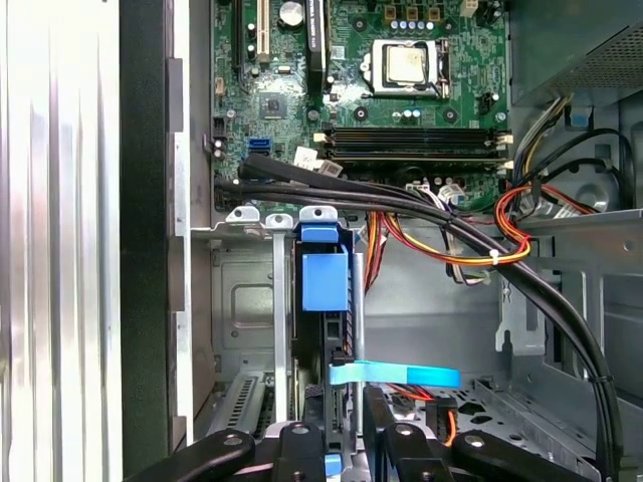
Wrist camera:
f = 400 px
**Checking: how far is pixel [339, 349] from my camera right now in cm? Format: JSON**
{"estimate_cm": 18.6}

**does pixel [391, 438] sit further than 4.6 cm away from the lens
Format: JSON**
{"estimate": true}

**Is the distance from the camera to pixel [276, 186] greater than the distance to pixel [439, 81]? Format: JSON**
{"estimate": false}

